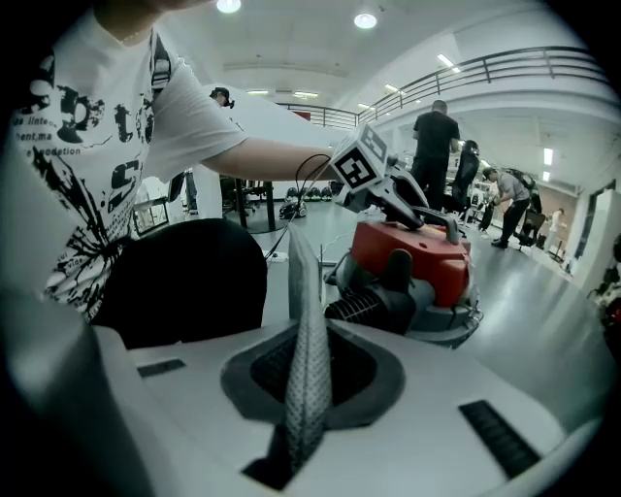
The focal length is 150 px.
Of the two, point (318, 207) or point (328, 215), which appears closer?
point (328, 215)

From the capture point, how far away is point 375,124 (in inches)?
154.63

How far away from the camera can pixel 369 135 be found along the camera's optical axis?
0.180m

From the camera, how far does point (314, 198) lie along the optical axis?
13.708 ft

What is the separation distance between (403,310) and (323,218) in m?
2.135

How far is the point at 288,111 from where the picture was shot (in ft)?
9.699

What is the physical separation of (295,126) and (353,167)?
4.377 m

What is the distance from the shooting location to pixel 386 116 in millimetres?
3309

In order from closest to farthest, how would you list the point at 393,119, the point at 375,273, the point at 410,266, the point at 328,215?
the point at 410,266
the point at 375,273
the point at 328,215
the point at 393,119

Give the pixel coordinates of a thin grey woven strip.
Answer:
[306,331]

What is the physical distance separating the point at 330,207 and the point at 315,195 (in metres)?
1.172

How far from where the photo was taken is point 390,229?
0.704 ft

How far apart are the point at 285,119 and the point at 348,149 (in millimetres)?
4285

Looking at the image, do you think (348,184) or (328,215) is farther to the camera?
(328,215)

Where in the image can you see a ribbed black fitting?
[356, 309]

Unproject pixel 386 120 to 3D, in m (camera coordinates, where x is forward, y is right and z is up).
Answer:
(3.395, 2.140, 3.852)

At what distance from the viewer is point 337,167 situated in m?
0.215

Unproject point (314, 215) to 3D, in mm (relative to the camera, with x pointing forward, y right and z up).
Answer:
(2365, -30, 502)

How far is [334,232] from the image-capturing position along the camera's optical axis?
1605mm
